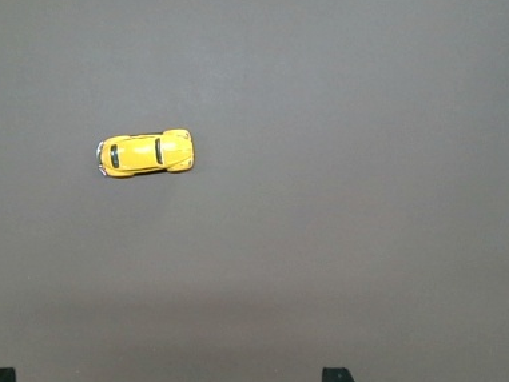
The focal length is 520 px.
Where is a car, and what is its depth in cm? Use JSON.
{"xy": [126, 155], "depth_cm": 59.1}
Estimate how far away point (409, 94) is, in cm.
61.2
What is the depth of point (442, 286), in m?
0.62
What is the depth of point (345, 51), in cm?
61.1
